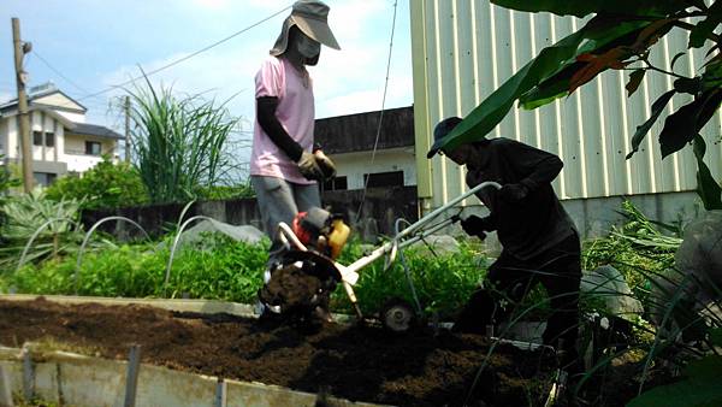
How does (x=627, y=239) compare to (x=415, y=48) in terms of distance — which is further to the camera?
(x=415, y=48)

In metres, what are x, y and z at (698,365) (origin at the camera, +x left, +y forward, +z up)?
(-0.75, 1.46, -0.36)

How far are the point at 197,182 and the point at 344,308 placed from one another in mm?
5600

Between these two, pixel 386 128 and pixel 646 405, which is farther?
pixel 386 128

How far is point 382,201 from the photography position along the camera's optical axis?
7453mm

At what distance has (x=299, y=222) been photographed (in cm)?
391

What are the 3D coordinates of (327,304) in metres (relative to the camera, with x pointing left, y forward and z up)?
(0.21, 4.09, -0.63)

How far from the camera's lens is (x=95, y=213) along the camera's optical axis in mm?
9867

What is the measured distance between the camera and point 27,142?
16812 mm

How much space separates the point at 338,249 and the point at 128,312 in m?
1.88

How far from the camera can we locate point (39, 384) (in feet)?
11.6

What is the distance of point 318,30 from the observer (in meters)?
4.18

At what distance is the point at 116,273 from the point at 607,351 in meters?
5.09

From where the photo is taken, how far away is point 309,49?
4.24 metres

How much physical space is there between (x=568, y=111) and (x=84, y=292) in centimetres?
514

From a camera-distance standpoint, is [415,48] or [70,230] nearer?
[415,48]

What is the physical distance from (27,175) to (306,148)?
15.0 m

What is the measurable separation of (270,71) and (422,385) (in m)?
2.23

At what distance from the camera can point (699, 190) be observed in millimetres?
2287

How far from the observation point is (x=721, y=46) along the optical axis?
163cm

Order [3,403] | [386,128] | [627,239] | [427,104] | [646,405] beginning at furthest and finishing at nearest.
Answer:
[386,128]
[427,104]
[627,239]
[3,403]
[646,405]

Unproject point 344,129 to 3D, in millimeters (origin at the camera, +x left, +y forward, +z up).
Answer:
(366, 14742, 1669)

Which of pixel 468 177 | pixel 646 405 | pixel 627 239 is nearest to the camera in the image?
pixel 646 405
